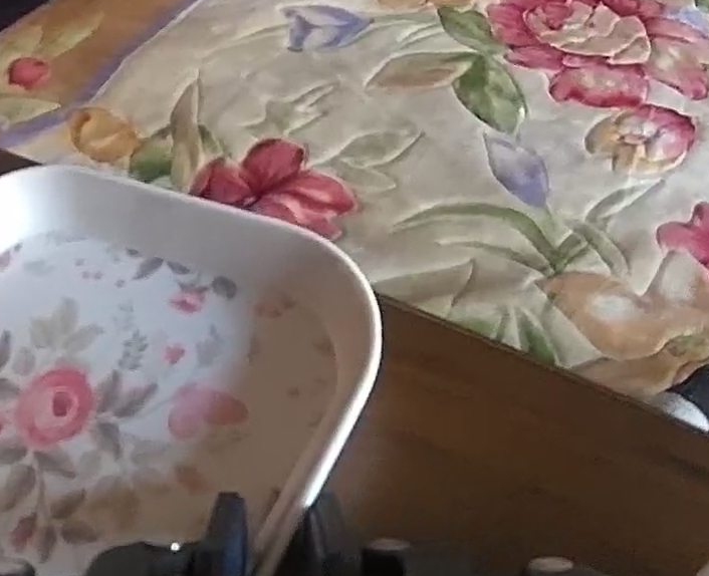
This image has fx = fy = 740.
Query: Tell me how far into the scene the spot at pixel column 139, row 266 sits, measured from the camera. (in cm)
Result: 19.0 cm
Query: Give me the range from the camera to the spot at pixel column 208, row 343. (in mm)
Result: 177 mm
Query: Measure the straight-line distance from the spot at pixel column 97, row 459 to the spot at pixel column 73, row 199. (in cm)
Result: 7.6 cm
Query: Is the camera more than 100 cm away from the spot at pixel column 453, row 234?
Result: no
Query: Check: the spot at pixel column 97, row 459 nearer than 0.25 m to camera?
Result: yes
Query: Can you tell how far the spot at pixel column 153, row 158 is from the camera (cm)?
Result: 64.7 cm
